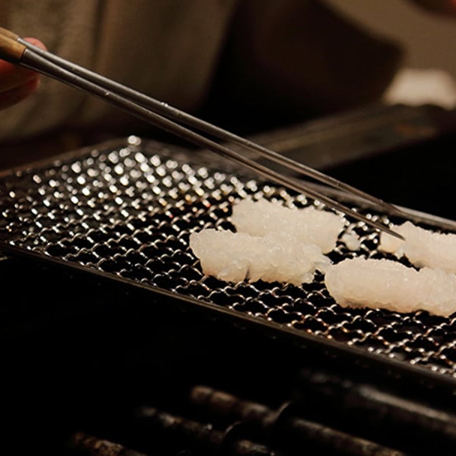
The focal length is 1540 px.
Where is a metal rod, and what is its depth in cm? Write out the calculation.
Position in the image: (208, 127)
Edges: (21, 41), (404, 214)
Size in pixels = √((404 − 21)² + (214 − 41)²) = 420 px
Physical size ≈ 14.9 cm
Depth = focal length × physical size ÷ size in pixels = 1540 × 14.9 ÷ 420 = 54.6 cm
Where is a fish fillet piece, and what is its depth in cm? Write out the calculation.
Position in the image: (255, 256)
Edges: (189, 246), (330, 263)
Size in pixels = √((330 − 189)² + (263 − 246)²) = 142 px
Physical size ≈ 4.8 cm
Depth = focal length × physical size ÷ size in pixels = 1540 × 4.8 ÷ 142 = 52.1 cm
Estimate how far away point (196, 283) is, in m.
0.514
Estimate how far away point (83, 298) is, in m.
0.554
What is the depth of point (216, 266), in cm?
52.0
